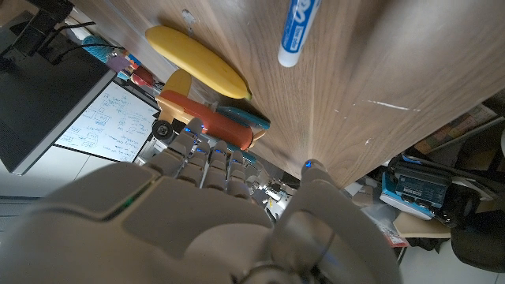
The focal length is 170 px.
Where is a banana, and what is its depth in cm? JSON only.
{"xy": [198, 61], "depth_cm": 23.4}
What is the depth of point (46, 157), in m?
1.778
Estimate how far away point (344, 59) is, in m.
0.136
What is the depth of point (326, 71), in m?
0.158
